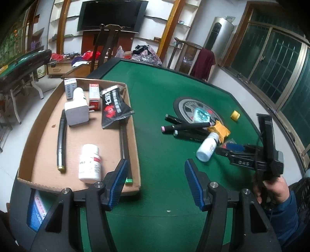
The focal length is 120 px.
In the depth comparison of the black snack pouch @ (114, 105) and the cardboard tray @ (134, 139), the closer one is the cardboard tray.
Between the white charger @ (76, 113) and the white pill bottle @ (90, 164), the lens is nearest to the white pill bottle.
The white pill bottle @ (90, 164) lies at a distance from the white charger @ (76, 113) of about 0.11 m.
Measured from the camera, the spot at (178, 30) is 1.49 m away.
